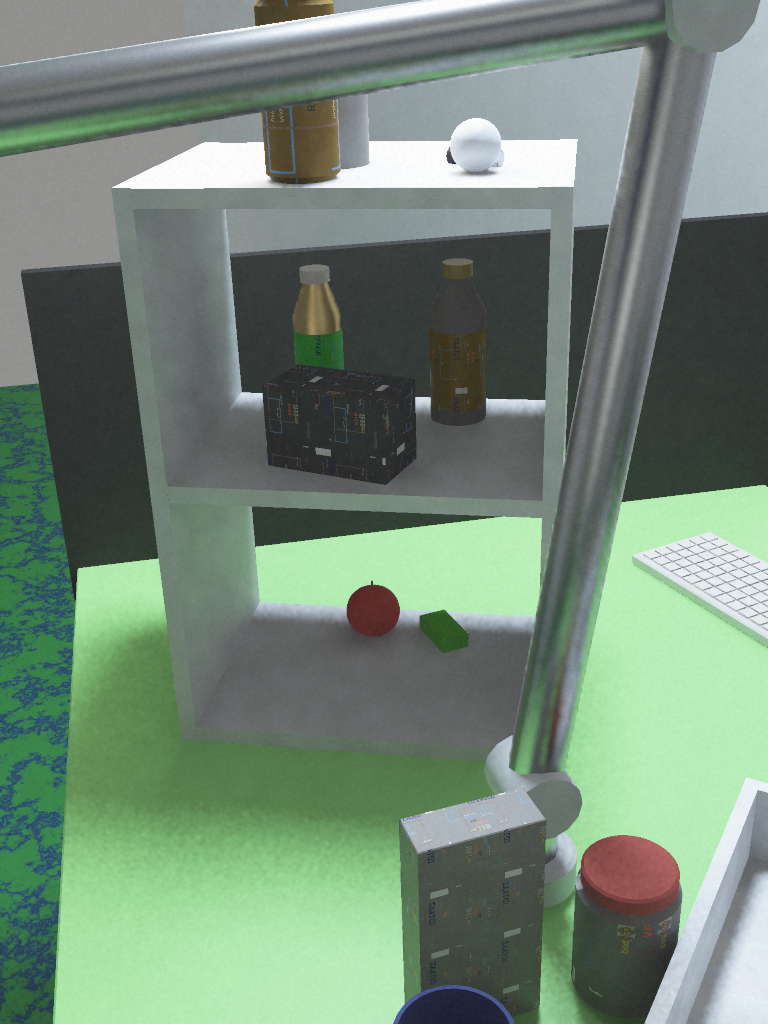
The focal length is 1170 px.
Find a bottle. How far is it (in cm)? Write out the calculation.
Position in the image: (457, 348)
Edge pixels: (458, 258), (458, 425)
Apparent size = 425 - 258 = 167 px
True size ≈ 16.6 cm
Depth = focal length × true size / apparent size = 1170 × 16.6 / 167 = 116.3 cm
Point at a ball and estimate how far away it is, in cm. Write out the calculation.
Position in the image: (475, 145)
Edge pixels: (476, 118), (476, 171)
Apparent size = 171 - 118 = 53 px
True size ≈ 4.2 cm
Depth = focal length × true size / apparent size = 1170 × 4.2 / 53 = 92.7 cm
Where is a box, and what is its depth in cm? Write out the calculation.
Position in the image: (340, 423)
Edge pixels: (264, 414), (415, 433)
Apparent size = √((415 - 264)² + (433 - 414)²) = 152 px
True size ≈ 14.2 cm
Depth = focal length × true size / apparent size = 1170 × 14.2 / 152 = 109.3 cm
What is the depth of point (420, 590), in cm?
146.3
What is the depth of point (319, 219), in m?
4.773
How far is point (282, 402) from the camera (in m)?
1.072
